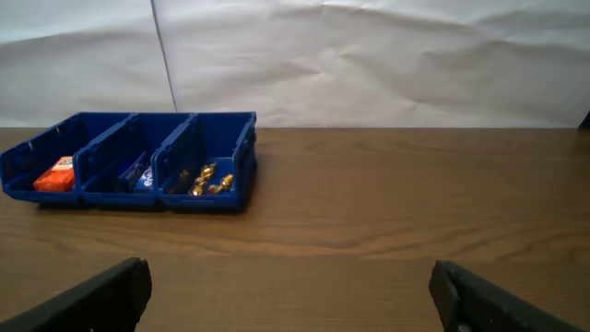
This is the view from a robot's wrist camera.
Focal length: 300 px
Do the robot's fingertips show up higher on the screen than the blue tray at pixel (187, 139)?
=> no
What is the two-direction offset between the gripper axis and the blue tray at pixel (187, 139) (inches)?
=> left 6.1 inches, then down 3.5 inches
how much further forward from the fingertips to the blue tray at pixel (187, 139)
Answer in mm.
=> 314 millimeters
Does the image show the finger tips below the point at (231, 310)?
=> no
